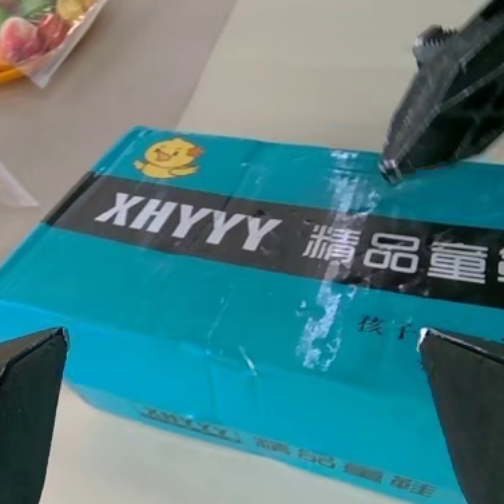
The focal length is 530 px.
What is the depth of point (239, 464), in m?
0.245
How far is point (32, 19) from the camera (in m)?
0.416
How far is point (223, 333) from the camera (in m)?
0.173
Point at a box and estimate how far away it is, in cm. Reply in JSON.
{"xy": [245, 286], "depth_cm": 18.3}
